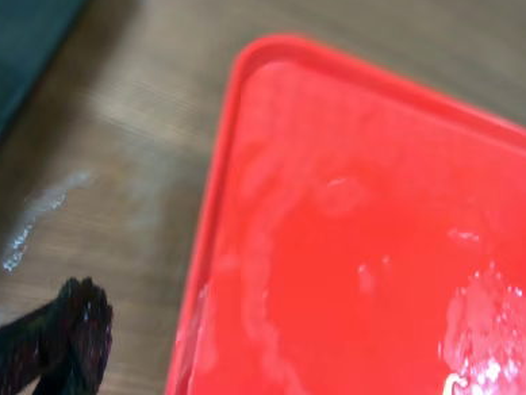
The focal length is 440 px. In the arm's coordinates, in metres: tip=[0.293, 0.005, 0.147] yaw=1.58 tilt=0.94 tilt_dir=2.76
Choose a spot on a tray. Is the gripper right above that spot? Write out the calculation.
Tray: pixel (400, 217)
Where the gripper would land: (187, 319)
Error right in the picture ≈ 0.143 m
Error up in the picture ≈ 0.072 m
Picture right, in the arm's axes = (cos(yaw), sin(yaw)) = (cos(1.58), sin(1.58)) = (-0.009, 1.000)
Picture up, in the arm's axes = (-sin(yaw), cos(yaw)) = (-1.000, -0.009)
Move = error right × picture right + error up × picture up = 0.143 × (-0.009, 1.000) + 0.072 × (-1.000, -0.009) = (-0.073, 0.142) m
New position = tip + move = (0.293, 0.005) + (-0.073, 0.142) = (0.220, 0.147) m
Length of the move = √((-0.073)² + 0.142²) = 0.160 m
Lined up (within 0.02 m)? 0.160 ≥ 0.02, so no
